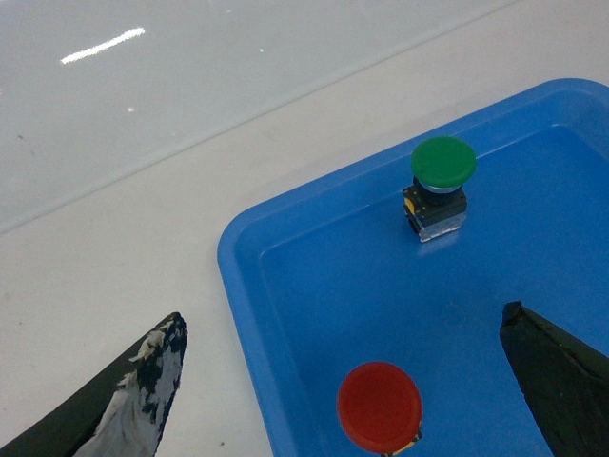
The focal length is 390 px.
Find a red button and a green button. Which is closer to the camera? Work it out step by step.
Red button: pixel (379, 397), depth: about 16.9 cm
Green button: pixel (442, 162), depth: about 22.3 cm
Compare the depths: 16.9 < 22.3
Closer: red button
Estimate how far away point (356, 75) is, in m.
0.389
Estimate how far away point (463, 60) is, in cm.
37.2
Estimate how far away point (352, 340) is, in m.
0.256
